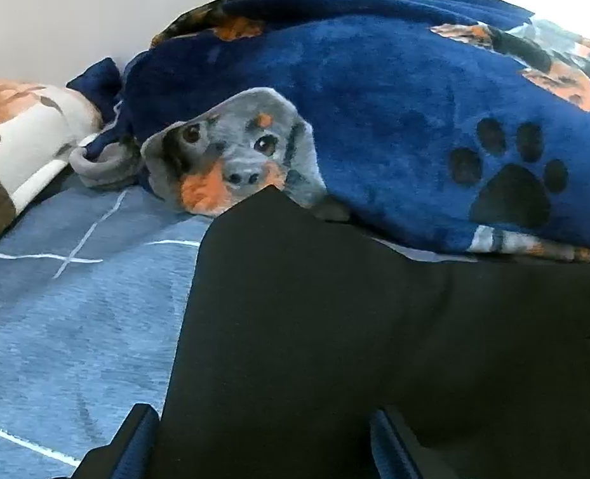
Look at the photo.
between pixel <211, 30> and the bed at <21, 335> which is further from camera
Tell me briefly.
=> Pixel <211, 30> sits farther back.
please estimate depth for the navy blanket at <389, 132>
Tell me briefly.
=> That's 20.2 cm.
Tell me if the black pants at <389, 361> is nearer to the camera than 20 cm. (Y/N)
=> Y.
